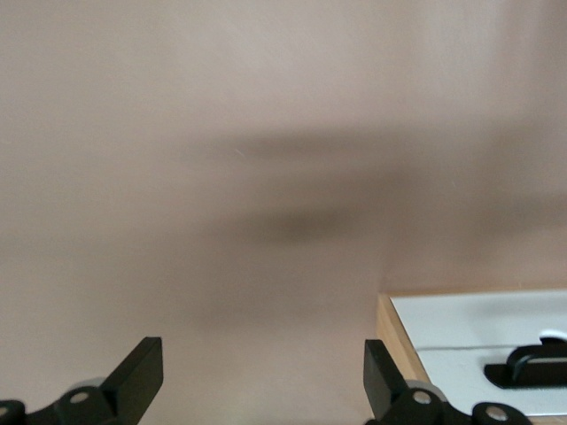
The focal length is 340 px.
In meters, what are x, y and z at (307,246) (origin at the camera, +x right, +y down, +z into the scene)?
(0.028, 0.039, 0.446)

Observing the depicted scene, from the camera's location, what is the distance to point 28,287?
1.470ft

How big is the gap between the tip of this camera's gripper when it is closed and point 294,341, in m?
0.356

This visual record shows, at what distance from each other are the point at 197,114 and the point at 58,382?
1.487 feet

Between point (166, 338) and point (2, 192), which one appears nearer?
point (2, 192)

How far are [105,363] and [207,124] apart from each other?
38.2 centimetres

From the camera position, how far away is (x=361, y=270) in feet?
1.527

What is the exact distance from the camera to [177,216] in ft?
1.388

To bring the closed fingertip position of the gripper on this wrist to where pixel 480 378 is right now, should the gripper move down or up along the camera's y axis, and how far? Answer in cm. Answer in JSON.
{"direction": "down", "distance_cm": 10.0}

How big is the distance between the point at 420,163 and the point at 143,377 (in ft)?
1.232

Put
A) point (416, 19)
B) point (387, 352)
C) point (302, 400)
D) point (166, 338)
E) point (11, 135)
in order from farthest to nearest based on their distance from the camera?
point (302, 400), point (166, 338), point (11, 135), point (416, 19), point (387, 352)

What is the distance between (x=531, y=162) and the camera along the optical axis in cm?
41.2

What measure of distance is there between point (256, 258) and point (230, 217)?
66 millimetres

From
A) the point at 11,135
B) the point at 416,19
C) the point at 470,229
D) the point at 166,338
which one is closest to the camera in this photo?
the point at 416,19

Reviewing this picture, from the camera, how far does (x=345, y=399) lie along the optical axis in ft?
1.777

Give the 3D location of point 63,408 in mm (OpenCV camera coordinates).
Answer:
(-65, 56, 99)

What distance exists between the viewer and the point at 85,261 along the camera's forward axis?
43.9cm

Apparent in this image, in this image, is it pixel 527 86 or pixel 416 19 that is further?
pixel 527 86

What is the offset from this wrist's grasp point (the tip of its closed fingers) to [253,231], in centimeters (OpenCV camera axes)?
(-3.1, -4.3, 27.0)

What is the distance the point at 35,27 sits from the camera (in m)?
0.344

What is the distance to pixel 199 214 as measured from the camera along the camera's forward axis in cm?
42.3

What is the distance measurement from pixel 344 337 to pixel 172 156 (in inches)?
13.60

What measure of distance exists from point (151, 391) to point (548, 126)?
0.477m

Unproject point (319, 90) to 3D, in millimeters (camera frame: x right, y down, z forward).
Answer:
(36, -138, 375)

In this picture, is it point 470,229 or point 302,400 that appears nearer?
point 470,229

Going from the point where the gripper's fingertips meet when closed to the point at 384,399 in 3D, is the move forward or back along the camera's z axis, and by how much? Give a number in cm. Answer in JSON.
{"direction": "back", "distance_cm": 4.6}

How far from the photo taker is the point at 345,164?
16.09 inches
